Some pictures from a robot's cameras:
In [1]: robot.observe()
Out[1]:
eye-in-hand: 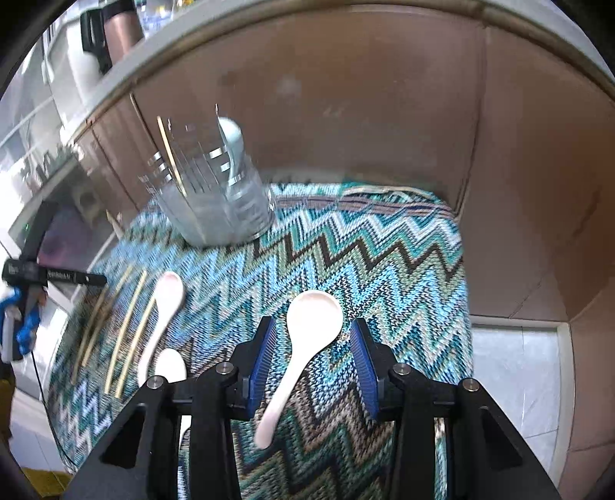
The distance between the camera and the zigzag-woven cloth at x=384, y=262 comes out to 24.4cm.
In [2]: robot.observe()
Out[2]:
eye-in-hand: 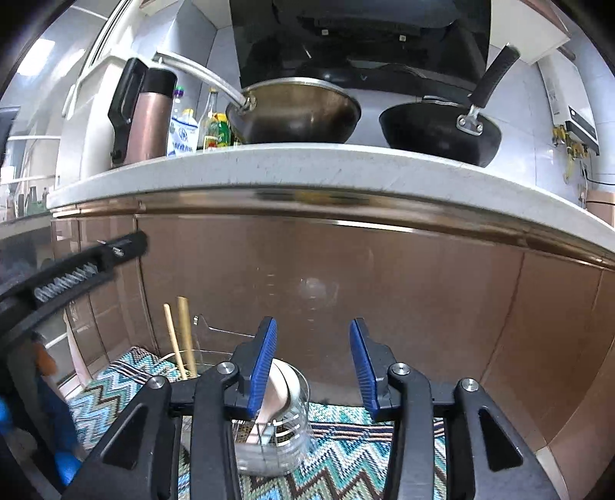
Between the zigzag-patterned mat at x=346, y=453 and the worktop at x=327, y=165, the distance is 33.2cm.
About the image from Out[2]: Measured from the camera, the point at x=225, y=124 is 63.3cm away.
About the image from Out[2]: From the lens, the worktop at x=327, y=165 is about 22.6cm away.
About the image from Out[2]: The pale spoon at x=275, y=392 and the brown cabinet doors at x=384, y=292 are 16.1cm apart.
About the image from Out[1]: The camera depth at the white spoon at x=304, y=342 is 19.8cm.
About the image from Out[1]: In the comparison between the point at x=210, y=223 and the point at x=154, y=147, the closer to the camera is the point at x=210, y=223.
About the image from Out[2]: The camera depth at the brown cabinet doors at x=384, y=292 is 25.7cm.
